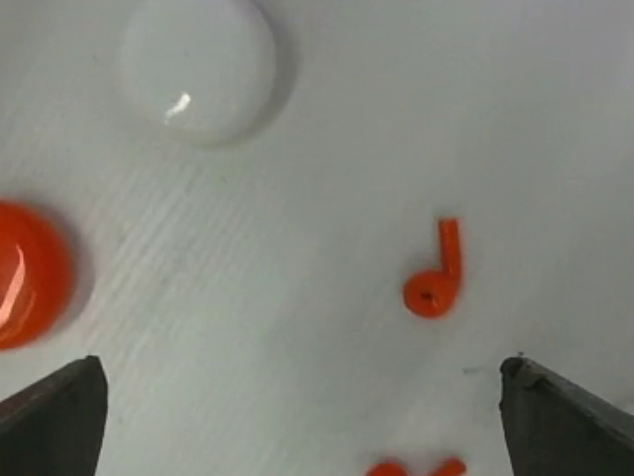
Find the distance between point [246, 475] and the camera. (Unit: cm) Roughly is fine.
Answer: 23 cm.
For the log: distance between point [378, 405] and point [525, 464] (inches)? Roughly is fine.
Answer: 4 in.
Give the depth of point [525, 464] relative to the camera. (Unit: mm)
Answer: 131 mm.
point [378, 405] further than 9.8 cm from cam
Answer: Yes.
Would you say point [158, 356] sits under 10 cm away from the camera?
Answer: No.
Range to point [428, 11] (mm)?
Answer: 224 mm.
